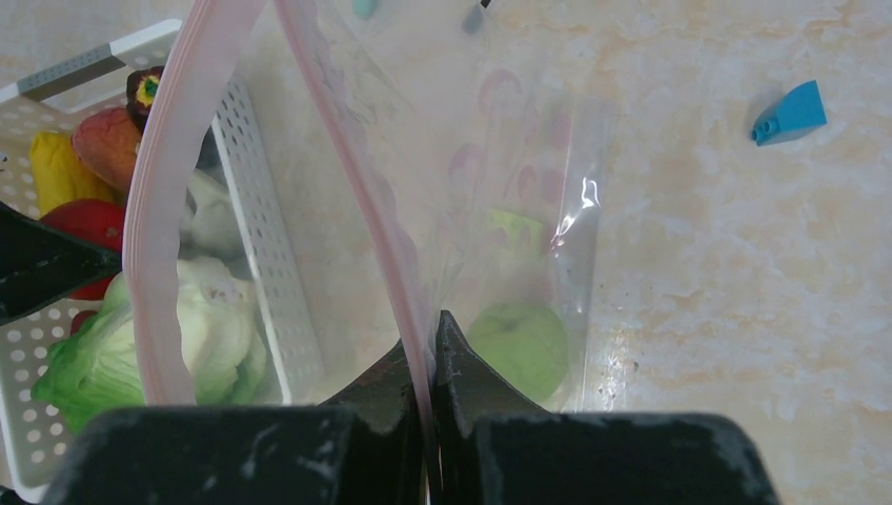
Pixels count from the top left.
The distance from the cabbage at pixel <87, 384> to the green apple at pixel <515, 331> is 28.5 centimetres.
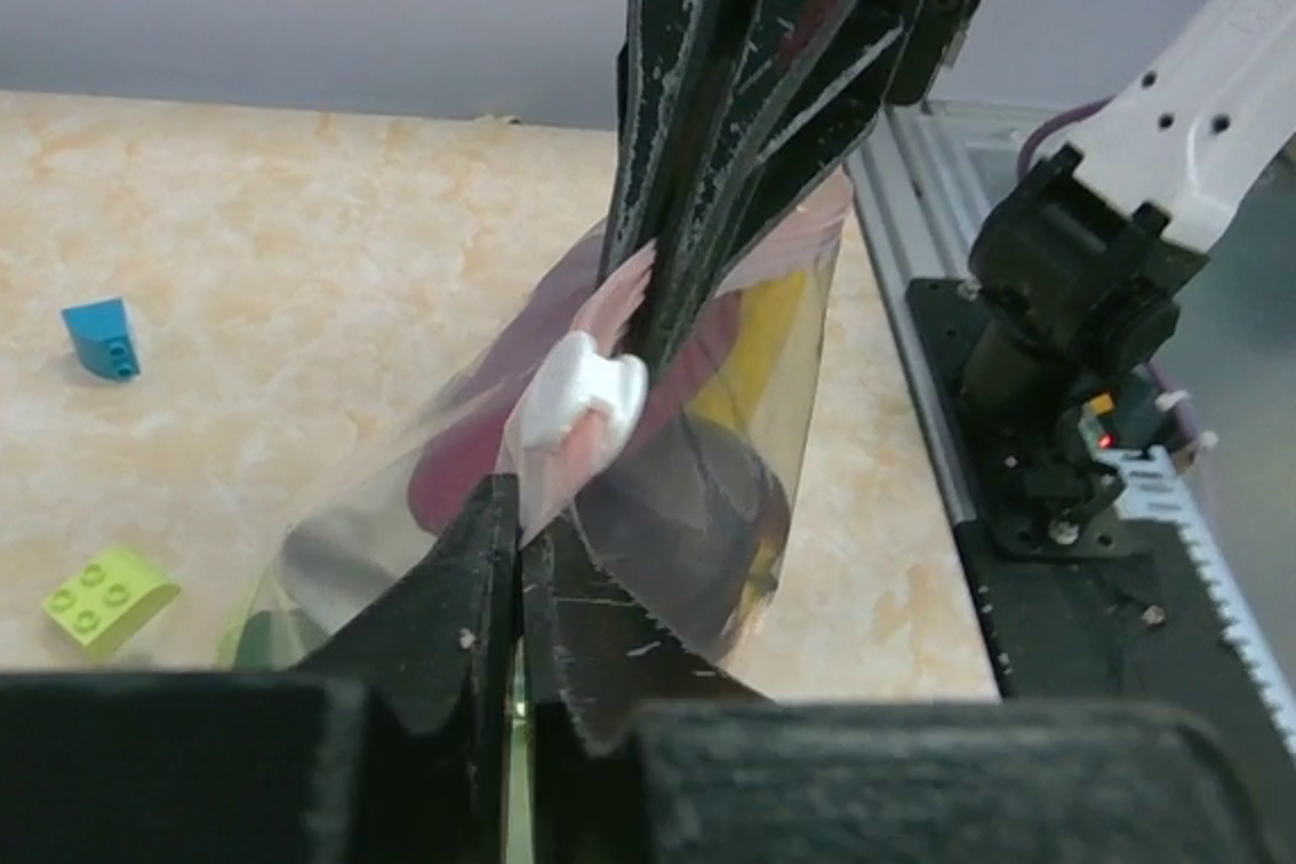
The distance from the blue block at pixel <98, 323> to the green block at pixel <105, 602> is 16.3 centimetres.
